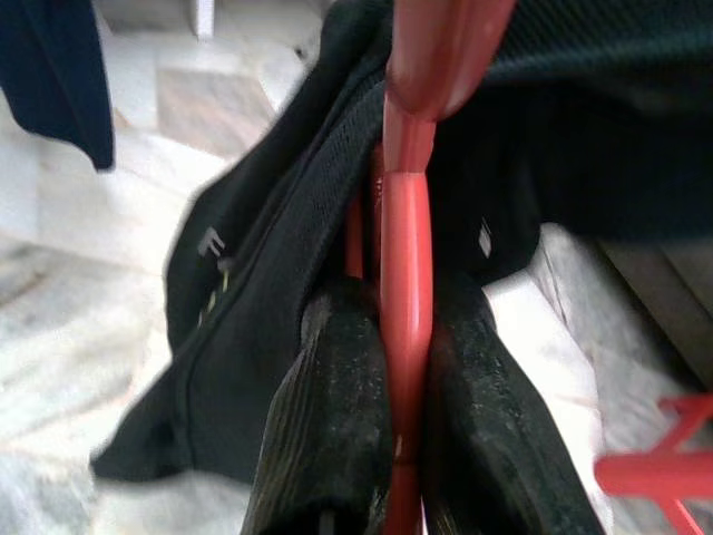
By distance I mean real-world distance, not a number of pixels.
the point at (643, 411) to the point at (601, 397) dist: 0.128 meters.
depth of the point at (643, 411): 1.078 meters.
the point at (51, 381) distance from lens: 0.676 meters.
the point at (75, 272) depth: 0.765 meters.
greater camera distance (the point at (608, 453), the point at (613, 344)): The point at (613, 344).
